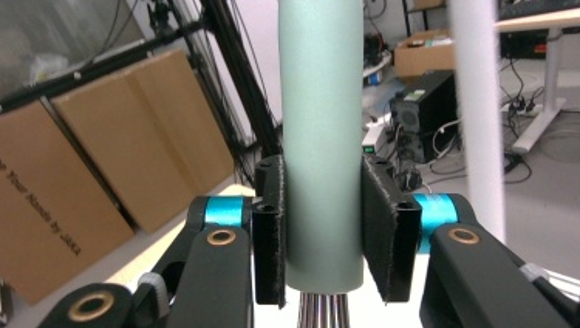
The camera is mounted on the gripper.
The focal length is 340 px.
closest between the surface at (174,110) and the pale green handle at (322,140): pale green handle at (322,140)
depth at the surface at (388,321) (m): 0.44
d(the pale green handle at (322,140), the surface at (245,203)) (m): 0.03
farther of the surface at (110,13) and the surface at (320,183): surface at (110,13)
